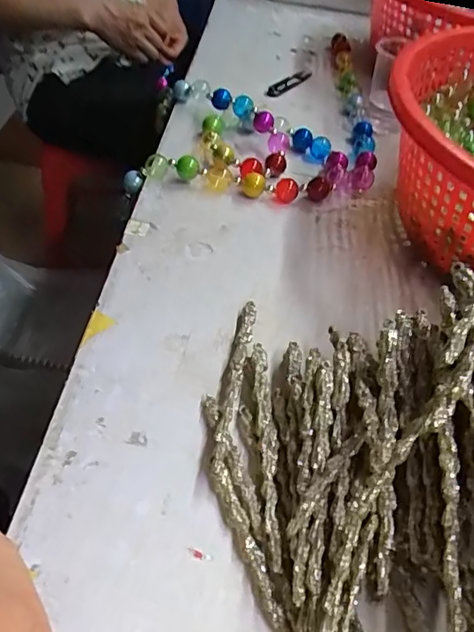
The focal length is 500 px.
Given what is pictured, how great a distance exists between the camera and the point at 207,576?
288 millimetres

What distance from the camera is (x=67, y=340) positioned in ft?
2.953

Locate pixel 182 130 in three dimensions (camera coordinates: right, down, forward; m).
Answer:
(-0.064, -0.218, 0.593)

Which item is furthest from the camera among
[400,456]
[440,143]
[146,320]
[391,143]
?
[391,143]

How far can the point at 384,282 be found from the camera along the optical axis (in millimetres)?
454

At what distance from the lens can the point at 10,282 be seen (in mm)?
874

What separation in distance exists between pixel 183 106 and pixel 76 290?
449 mm

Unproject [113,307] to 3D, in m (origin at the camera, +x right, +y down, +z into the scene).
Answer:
(-0.101, -0.007, 0.412)

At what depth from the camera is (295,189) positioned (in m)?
0.515

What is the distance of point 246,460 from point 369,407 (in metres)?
0.088

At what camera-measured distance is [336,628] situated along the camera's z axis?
24.3 cm

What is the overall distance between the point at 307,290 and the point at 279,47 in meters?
0.482

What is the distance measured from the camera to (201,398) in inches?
14.27

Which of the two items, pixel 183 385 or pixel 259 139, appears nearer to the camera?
pixel 183 385

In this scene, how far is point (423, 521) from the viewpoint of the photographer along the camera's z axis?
0.255m

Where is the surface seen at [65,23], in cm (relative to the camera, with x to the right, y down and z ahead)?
(-27.3, -46.7, 80.3)

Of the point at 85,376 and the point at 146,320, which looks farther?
the point at 146,320

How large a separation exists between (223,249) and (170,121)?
22.9cm

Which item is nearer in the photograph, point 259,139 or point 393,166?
point 259,139

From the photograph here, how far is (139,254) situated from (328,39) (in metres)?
0.522

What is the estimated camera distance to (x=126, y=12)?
31.45 inches

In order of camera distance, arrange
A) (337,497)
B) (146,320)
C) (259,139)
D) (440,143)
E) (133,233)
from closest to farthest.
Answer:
(337,497) → (440,143) → (146,320) → (133,233) → (259,139)

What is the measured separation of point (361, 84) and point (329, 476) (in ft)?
1.928
